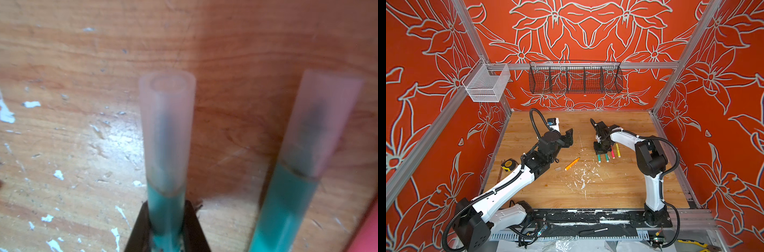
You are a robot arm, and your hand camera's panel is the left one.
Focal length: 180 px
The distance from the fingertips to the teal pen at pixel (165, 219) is 2.0 centimeters.
